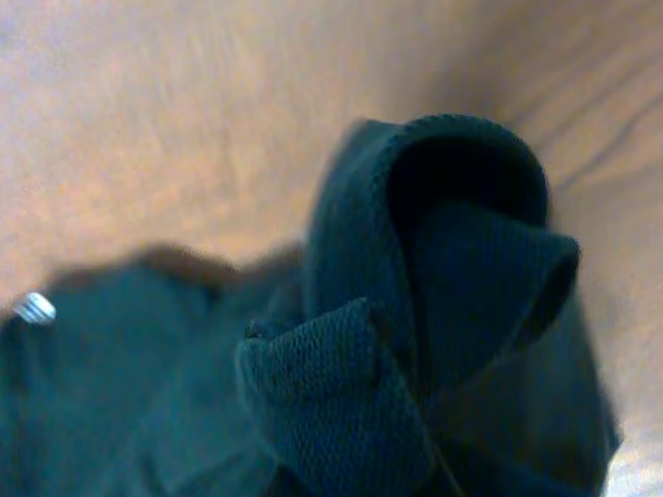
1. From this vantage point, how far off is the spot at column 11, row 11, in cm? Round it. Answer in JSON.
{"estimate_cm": 38}
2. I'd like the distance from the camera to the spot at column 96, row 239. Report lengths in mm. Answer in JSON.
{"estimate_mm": 348}
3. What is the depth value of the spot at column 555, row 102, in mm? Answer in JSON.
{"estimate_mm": 259}
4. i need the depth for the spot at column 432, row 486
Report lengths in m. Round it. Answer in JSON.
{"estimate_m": 0.06}
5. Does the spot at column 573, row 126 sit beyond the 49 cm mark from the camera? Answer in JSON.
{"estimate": false}
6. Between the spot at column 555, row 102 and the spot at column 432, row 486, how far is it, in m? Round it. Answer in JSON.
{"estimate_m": 0.25}
